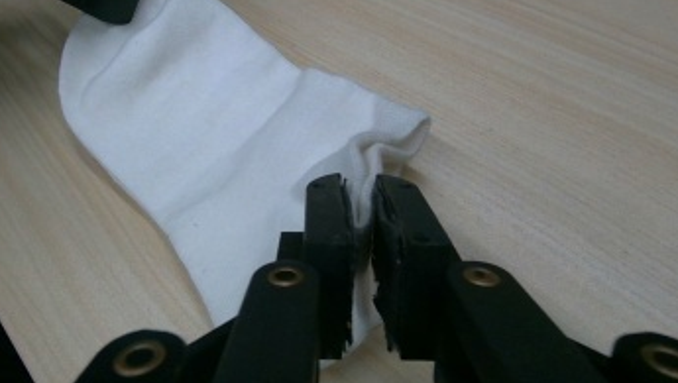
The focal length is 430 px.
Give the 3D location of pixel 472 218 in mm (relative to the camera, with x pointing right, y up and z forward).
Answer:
(42, -9, 138)

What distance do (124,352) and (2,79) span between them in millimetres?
217

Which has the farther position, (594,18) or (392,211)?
(594,18)

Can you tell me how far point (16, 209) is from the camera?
6.51 inches

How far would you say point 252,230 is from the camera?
0.418 ft

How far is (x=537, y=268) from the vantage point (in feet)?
0.42

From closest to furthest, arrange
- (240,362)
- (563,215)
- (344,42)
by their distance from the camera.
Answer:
(240,362), (563,215), (344,42)

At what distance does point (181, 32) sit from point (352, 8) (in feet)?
0.24

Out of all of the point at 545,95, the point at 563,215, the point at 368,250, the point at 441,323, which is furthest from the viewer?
the point at 545,95

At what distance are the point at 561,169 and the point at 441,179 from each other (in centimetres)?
3.8

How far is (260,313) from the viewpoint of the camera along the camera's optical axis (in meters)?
0.06

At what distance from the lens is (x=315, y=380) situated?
0.05 m

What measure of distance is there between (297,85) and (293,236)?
92 mm

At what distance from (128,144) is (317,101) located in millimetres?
78

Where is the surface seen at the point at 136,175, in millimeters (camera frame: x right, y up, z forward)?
(-77, 6, 159)

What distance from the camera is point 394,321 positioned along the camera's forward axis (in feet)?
0.26

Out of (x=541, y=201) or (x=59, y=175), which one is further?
(x=59, y=175)

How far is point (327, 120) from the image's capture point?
144mm

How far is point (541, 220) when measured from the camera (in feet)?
0.44

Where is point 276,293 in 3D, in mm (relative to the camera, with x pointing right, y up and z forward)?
(-10, -16, 65)

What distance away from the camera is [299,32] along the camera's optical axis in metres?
0.19

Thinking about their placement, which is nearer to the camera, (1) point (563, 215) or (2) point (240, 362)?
(2) point (240, 362)

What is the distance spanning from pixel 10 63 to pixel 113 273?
0.14m
